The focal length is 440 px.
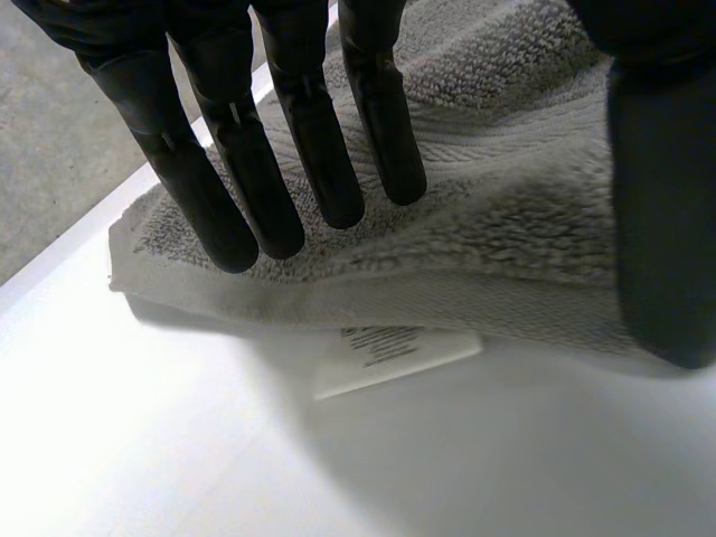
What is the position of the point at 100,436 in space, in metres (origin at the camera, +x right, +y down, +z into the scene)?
(-0.099, 0.063, 0.166)

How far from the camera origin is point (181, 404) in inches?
6.05

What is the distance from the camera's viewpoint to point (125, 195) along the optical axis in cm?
49.6

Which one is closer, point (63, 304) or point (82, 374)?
point (82, 374)

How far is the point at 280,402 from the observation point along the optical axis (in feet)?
0.434

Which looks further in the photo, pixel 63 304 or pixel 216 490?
pixel 63 304

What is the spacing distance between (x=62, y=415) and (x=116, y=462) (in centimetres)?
6.5

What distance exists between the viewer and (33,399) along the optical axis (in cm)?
22.1

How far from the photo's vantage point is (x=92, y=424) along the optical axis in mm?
174

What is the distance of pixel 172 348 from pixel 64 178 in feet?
1.541

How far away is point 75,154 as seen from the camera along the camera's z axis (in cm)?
53.2

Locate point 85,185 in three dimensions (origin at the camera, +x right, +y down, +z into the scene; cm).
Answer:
(-34.2, -10.9, 54.4)

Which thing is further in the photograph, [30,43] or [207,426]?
[30,43]

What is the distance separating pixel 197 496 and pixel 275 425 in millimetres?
28

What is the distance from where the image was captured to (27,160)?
505mm

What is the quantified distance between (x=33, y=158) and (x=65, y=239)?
0.348 ft

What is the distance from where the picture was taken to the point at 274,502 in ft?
0.355
